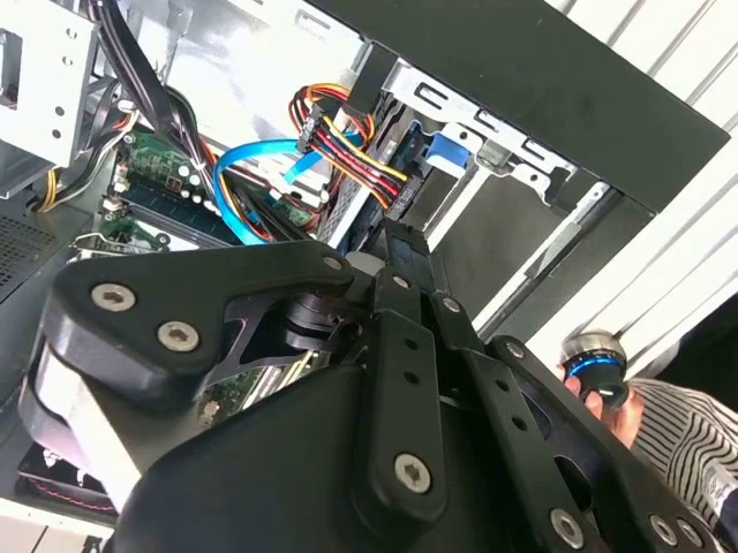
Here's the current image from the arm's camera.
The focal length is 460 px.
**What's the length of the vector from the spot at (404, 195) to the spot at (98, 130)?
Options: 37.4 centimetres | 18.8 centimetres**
18.8 centimetres

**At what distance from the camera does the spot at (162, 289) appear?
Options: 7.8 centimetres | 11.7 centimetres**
7.8 centimetres

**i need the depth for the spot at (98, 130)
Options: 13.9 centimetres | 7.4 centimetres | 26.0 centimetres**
26.0 centimetres

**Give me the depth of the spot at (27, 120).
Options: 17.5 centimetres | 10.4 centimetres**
17.5 centimetres

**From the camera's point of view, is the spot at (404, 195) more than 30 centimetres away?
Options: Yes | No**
No

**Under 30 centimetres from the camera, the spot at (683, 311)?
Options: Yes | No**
No

